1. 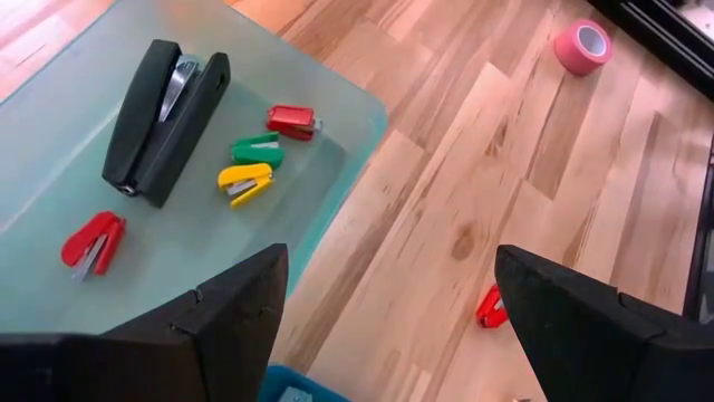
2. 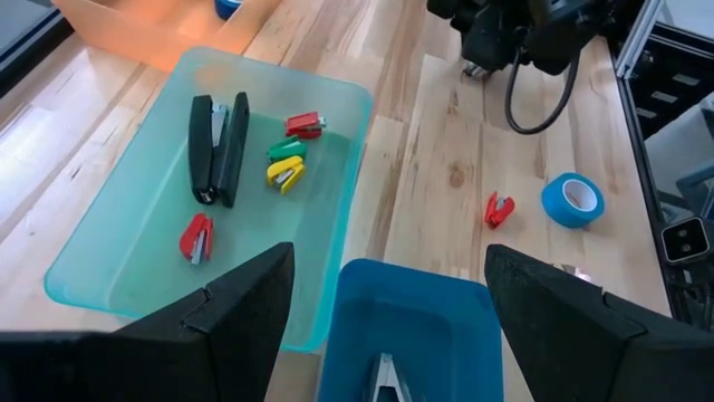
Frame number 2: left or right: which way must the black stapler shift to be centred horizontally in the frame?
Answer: right
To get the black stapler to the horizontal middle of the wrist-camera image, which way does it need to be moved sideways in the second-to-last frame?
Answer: right
